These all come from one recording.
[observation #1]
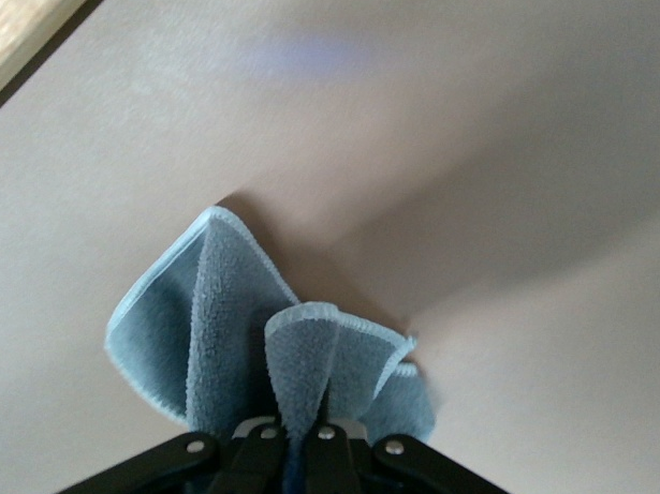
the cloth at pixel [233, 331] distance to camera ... 16.0 cm
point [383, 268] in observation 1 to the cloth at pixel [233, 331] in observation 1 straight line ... 7.4 cm
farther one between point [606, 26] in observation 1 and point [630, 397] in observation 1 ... point [630, 397] in observation 1
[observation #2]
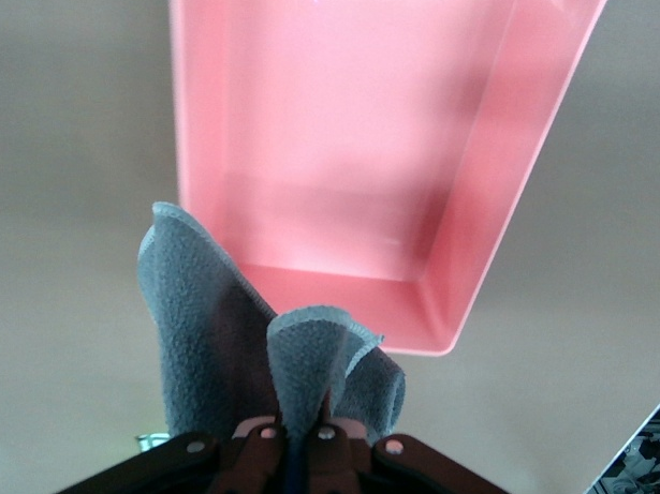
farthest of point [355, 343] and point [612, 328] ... point [612, 328]
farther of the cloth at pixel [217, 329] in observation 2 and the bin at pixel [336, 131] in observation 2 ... the bin
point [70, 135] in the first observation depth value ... 16.9 cm
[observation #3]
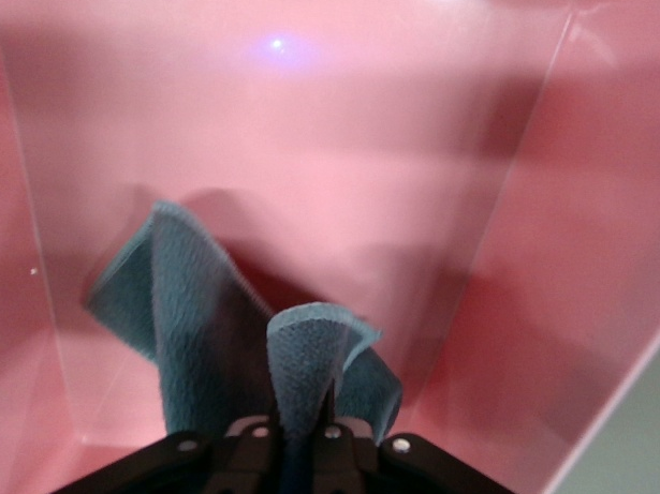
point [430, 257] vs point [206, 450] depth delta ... 10.5 cm
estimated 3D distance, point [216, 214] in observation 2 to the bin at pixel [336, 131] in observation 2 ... 13.6 cm
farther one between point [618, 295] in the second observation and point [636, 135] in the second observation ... point [618, 295] in the second observation
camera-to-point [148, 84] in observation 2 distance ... 35.0 cm
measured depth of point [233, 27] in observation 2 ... 32.7 cm
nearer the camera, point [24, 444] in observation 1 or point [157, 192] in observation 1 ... point [157, 192] in observation 1
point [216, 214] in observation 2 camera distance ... 39.3 cm
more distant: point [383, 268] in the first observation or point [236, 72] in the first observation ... point [383, 268] in the first observation
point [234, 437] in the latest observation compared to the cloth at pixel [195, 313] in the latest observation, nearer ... point [234, 437] in the latest observation
